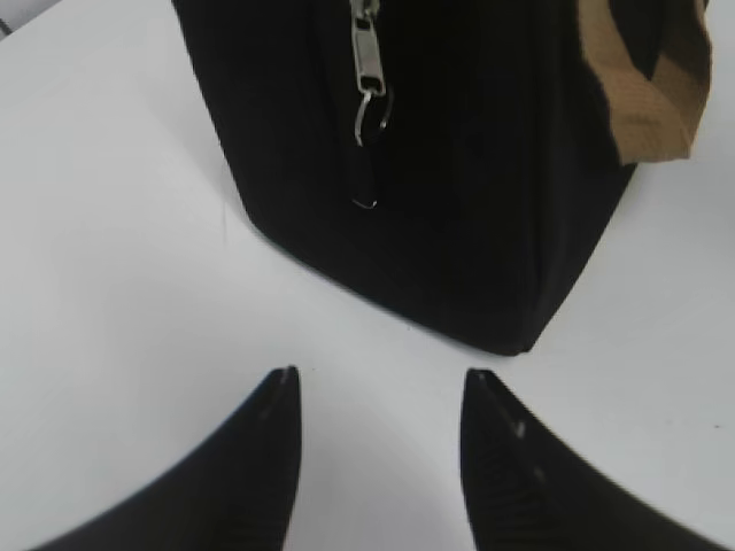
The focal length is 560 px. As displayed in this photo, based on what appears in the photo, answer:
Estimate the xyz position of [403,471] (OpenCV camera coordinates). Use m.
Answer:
(0.016, 0.093, 0.246)

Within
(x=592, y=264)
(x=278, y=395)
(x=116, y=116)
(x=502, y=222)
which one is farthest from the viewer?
(x=116, y=116)

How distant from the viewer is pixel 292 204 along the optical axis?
0.268 m

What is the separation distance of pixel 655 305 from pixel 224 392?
208 millimetres

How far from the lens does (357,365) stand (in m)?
0.271

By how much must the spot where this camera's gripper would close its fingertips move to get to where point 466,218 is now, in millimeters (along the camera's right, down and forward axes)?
(33, -49, 85)

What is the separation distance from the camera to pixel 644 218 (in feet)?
0.939

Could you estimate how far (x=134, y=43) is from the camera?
40.9 cm

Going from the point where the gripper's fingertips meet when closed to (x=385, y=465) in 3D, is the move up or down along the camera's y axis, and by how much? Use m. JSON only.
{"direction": "down", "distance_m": 0.056}

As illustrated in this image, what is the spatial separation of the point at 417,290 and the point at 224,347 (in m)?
0.105

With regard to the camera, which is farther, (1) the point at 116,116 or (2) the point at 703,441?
(1) the point at 116,116

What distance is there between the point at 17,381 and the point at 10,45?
0.922ft

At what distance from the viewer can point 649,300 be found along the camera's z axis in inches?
10.45

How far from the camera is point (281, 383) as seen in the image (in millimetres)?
106

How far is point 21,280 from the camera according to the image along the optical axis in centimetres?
32.9

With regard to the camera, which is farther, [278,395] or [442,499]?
[442,499]

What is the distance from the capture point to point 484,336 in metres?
0.251

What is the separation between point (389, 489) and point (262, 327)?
0.100 m

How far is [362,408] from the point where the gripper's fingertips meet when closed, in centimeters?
14.6

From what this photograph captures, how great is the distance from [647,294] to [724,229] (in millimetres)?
53

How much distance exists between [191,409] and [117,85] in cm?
24.0

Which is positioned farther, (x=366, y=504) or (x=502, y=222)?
(x=366, y=504)

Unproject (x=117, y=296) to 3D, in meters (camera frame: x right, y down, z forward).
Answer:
(-0.137, 0.022, 0.313)

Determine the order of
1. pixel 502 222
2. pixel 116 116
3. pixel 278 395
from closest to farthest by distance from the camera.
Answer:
1. pixel 278 395
2. pixel 502 222
3. pixel 116 116

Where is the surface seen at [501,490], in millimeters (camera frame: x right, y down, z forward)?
(21, 36, 88)

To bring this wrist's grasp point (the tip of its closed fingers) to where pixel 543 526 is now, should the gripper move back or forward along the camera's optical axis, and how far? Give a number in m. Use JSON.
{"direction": "back", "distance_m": 0.052}

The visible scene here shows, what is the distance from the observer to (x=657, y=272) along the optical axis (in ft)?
0.890
